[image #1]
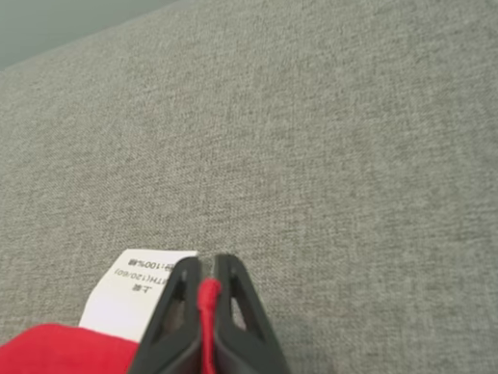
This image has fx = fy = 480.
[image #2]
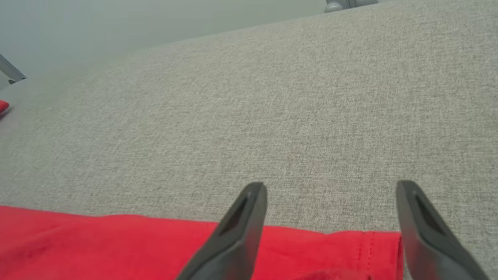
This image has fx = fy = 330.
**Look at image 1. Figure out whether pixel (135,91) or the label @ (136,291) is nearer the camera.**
the label @ (136,291)

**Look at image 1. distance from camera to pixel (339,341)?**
113 mm

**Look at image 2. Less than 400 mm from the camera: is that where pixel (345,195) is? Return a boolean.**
true

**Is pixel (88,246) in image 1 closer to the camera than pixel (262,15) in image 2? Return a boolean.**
true

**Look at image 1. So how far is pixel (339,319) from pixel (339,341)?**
6 mm

